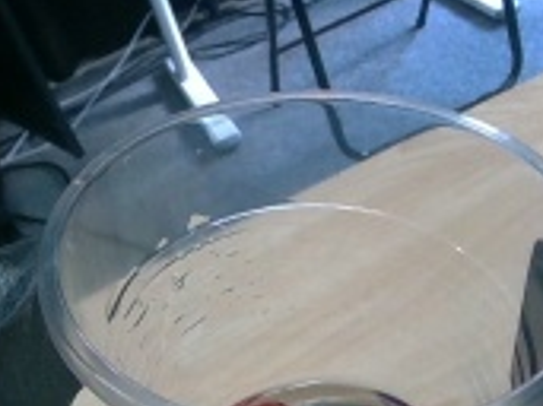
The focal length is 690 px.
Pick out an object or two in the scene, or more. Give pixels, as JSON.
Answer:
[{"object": "cup", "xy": [322, 404]}]

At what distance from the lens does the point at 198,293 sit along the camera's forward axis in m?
0.13

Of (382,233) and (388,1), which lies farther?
(388,1)

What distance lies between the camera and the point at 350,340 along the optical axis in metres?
0.15

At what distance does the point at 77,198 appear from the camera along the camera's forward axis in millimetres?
88

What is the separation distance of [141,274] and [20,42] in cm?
147.5

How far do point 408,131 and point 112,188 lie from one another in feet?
0.15

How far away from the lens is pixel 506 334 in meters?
0.10

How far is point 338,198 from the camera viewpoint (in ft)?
0.41

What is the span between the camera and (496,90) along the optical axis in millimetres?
1563

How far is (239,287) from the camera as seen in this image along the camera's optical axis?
0.14 meters

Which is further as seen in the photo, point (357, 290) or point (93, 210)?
point (357, 290)

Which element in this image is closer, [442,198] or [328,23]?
[442,198]

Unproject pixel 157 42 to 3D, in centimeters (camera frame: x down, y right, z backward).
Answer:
(-49.8, -36.0, -218.6)

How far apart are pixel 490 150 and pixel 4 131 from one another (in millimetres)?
2105

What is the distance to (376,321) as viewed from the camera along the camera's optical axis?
0.459ft

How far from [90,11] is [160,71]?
0.30m

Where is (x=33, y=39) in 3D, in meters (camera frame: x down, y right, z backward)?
(-0.491, -0.720, -2.084)
